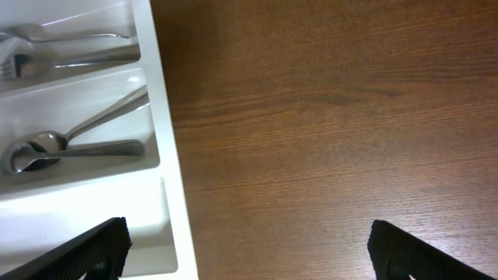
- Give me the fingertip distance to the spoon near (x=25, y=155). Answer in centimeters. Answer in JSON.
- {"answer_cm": 33.9}
